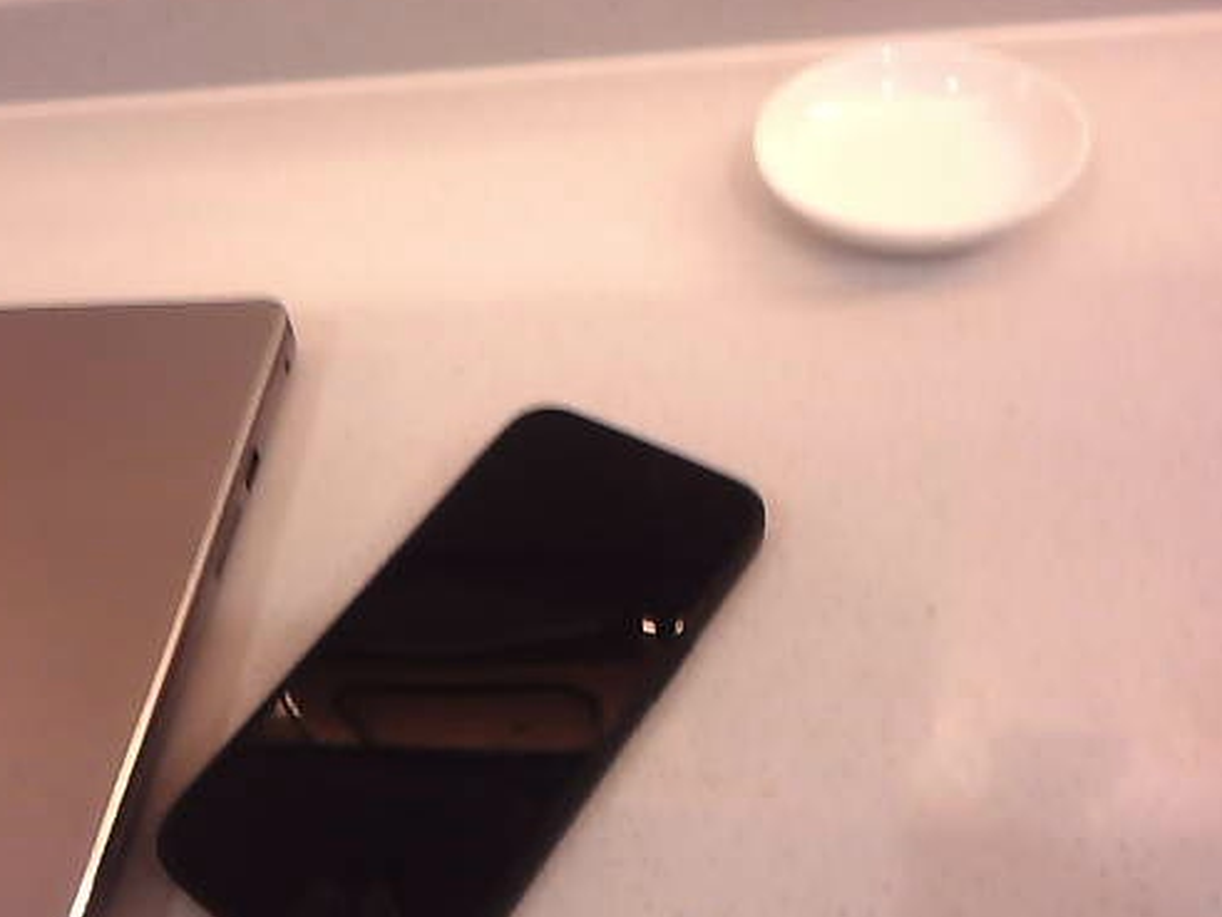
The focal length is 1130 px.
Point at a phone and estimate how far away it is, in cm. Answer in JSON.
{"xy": [425, 754], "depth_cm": 26.7}
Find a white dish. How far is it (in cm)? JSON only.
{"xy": [900, 145], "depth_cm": 39.5}
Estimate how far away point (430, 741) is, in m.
0.27
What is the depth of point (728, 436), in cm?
32.8
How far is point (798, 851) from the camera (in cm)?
24.9
